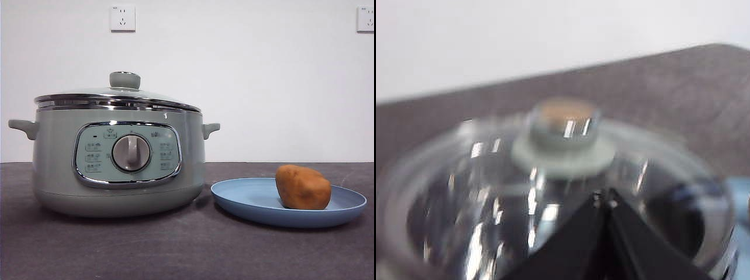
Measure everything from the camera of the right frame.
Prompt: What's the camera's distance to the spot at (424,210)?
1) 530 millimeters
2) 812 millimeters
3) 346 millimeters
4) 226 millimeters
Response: 3)

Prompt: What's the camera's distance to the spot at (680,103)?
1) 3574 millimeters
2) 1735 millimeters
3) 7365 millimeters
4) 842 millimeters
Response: 4)

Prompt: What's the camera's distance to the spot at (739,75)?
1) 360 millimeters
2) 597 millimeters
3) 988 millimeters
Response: 3)

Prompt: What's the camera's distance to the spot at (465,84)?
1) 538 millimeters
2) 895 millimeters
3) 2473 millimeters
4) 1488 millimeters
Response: 2)

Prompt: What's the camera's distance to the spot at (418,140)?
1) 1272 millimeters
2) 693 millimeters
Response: 2)

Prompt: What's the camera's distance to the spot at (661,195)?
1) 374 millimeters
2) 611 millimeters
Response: 1)

